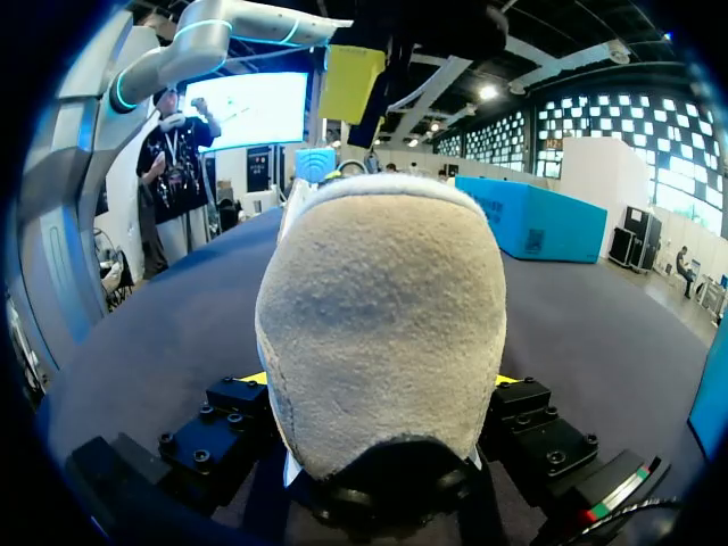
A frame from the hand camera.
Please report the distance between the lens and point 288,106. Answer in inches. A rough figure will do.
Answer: 54 in.
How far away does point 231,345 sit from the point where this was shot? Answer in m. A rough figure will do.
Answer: 0.17 m.
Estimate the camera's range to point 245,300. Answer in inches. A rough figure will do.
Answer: 9 in.
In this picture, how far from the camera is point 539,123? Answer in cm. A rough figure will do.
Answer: 429 cm.
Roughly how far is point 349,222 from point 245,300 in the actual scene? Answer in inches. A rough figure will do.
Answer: 9 in.
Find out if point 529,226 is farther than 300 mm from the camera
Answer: Yes.
